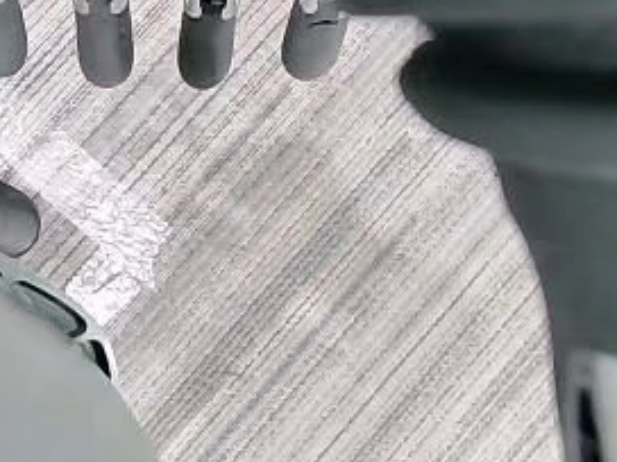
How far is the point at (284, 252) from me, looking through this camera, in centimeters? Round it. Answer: Approximately 62 centimeters.
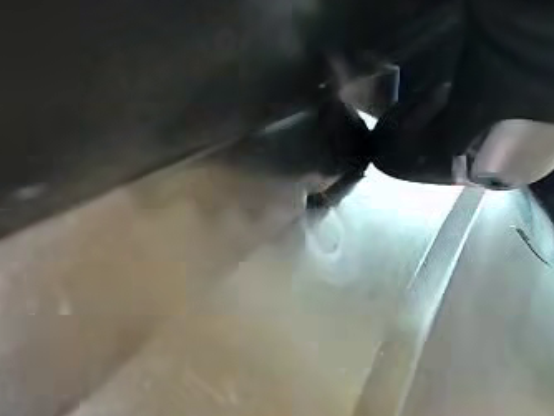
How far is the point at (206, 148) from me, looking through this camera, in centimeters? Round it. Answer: Approximately 9 centimeters.
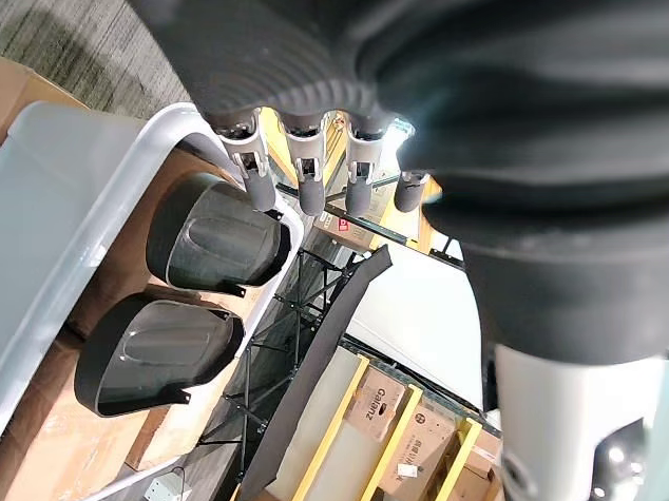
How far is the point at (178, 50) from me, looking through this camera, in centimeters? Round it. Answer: Approximately 7 centimeters.
